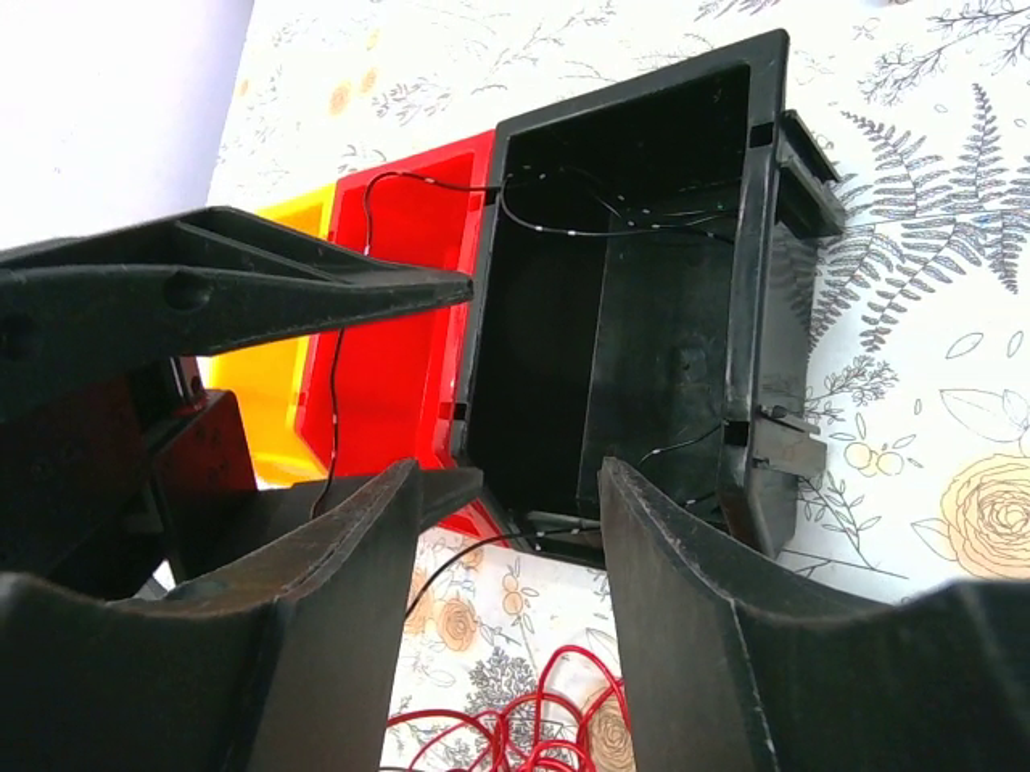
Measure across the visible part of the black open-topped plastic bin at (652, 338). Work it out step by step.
True span: about 12.7 cm
Opposite edges: (478, 262), (810, 296)
Apparent span = sqrt((810 - 478)^2 + (296 - 262)^2) = 334 px
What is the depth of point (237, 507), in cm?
20.5
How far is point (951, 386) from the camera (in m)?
0.210
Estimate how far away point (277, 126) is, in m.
0.600
